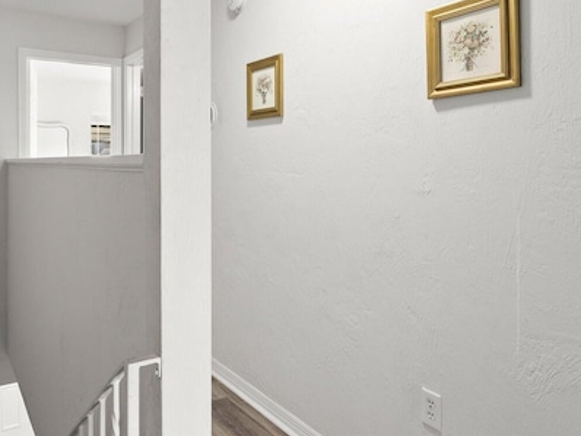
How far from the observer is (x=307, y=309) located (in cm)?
234

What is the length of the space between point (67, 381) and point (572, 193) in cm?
172

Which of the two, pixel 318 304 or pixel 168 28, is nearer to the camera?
pixel 168 28

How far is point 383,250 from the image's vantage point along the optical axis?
1.98m

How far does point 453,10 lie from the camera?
5.44ft

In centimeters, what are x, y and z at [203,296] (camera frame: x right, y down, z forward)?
(-17, 15, 102)

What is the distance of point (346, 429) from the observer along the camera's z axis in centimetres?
217

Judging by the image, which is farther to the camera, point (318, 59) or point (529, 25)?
point (318, 59)

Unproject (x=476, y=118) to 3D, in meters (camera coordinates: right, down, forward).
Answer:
(0.55, -0.30, 1.65)

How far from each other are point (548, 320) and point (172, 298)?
1041 mm

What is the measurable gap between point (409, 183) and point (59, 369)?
150 centimetres

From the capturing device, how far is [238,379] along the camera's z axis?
284cm

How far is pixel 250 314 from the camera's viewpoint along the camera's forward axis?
2.72 metres

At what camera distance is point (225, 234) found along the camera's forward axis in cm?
288

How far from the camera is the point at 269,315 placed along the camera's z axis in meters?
2.58

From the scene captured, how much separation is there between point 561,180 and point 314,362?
1263 millimetres

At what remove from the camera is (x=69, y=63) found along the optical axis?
3.94 metres

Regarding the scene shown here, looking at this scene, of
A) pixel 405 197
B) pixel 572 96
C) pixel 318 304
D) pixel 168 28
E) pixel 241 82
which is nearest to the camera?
pixel 168 28

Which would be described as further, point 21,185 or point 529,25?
point 21,185

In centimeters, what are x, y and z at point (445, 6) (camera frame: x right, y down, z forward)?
(48, -66, 168)

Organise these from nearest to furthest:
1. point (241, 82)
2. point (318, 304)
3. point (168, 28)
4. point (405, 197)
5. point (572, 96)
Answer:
point (168, 28) → point (572, 96) → point (405, 197) → point (318, 304) → point (241, 82)

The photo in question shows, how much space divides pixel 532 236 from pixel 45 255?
192 centimetres

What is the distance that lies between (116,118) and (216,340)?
7.04 feet
